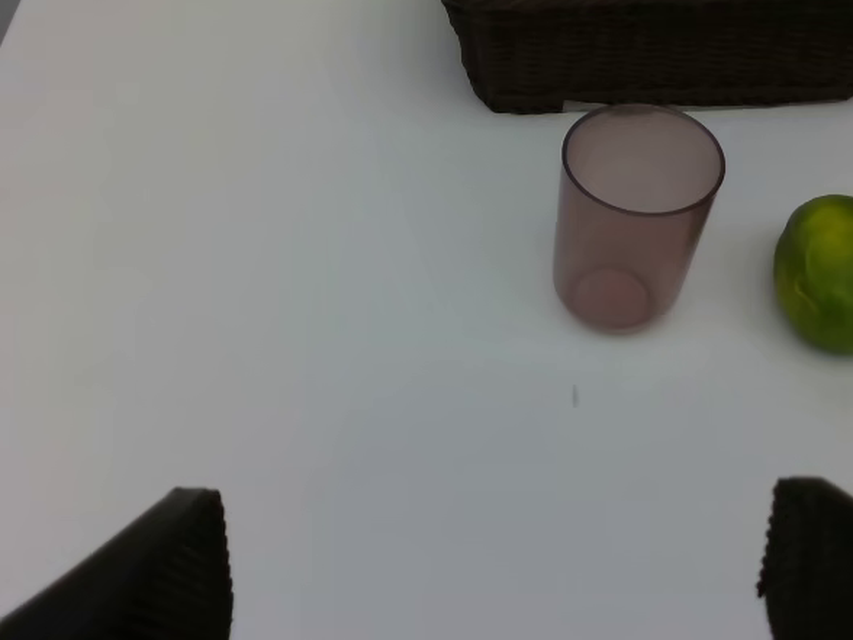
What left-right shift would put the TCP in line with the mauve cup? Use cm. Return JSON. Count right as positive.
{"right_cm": 8}
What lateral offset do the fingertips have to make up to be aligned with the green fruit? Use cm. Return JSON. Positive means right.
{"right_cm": 17}
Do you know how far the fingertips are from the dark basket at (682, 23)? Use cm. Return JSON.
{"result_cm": 40}
